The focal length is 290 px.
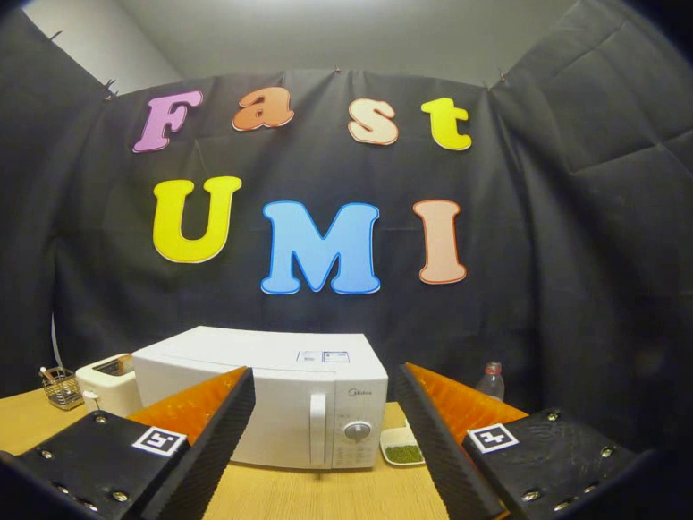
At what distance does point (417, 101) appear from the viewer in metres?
0.929

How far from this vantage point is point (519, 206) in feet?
2.687

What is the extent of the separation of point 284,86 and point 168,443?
1.197 meters

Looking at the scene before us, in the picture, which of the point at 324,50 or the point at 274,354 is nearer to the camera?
the point at 274,354

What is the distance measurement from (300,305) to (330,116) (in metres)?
0.718

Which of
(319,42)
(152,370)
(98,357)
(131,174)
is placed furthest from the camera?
(319,42)

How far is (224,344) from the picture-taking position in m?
0.464

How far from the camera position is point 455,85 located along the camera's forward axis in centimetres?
94.0

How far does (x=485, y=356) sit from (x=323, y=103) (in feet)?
3.627

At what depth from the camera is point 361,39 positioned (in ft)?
4.646

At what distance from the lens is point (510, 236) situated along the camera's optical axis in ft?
2.687

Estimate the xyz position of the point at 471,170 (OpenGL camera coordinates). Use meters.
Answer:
(0.426, 0.341, -0.882)

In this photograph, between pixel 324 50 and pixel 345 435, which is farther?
pixel 324 50

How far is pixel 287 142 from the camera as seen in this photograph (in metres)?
0.871

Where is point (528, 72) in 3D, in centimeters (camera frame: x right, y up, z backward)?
(66.2, 74.6, -65.9)

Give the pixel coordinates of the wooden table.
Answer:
(321,512)

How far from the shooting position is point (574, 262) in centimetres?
61.4

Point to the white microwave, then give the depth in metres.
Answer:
[275, 395], 0.339 metres

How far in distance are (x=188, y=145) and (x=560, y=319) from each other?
1329 mm
